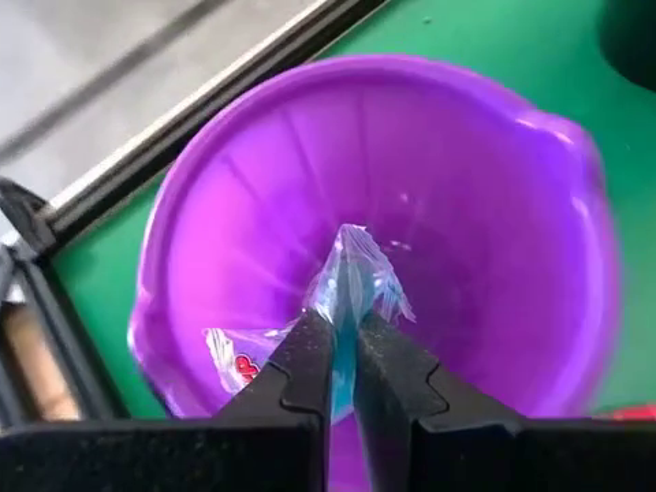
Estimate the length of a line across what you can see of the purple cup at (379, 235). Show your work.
Actual size: about 16.7 cm
Opposite edges: (146, 235), (612, 235)
Apparent size = 612 - 146 = 466 px
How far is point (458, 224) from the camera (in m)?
0.228
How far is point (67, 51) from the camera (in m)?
1.631
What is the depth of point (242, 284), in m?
0.240
